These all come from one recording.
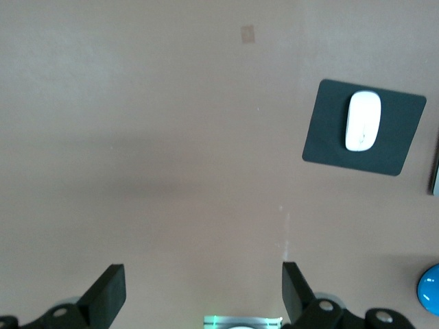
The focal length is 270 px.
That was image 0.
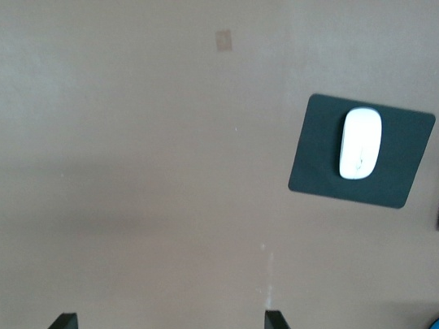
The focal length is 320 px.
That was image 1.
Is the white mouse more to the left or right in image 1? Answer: right
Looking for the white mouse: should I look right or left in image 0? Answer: right
